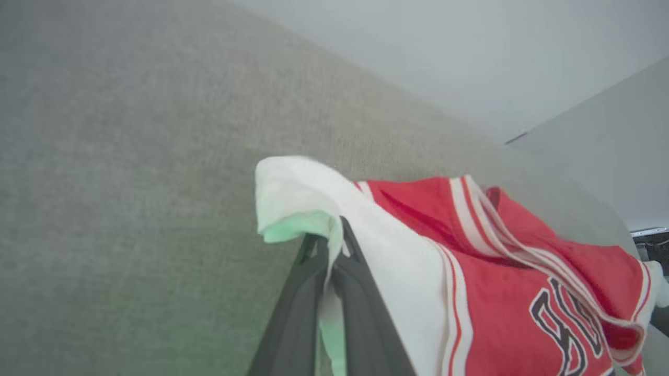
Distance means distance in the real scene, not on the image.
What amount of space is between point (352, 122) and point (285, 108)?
59mm

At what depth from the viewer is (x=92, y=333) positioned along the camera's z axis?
0.345 feet

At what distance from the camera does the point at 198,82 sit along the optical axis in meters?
0.172

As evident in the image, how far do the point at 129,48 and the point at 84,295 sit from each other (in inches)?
5.76

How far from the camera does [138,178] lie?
0.439 ft

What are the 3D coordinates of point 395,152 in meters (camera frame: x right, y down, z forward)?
(0.057, -0.025, 0.234)

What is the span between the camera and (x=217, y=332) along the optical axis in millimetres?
125

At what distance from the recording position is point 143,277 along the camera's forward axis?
0.120 meters

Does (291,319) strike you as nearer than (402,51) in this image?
Yes

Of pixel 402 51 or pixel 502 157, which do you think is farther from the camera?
pixel 402 51

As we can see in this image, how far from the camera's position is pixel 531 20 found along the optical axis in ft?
1.134

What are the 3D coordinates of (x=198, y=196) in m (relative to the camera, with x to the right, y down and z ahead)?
(-0.075, 0.009, 0.143)

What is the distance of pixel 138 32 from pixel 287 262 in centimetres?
18.1

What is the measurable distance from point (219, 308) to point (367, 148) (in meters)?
0.154

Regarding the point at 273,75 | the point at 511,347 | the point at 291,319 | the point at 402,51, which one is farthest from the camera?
the point at 402,51

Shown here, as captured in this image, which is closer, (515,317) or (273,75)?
(515,317)

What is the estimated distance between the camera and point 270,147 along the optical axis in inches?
6.91

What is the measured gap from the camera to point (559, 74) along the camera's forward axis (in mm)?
420

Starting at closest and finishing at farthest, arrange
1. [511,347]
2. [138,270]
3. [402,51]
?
[138,270]
[511,347]
[402,51]

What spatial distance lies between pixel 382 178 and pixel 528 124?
0.512 meters

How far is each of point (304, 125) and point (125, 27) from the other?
0.442 ft

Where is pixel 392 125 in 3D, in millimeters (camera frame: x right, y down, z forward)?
(58, -52, 249)

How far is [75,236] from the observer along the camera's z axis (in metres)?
0.114
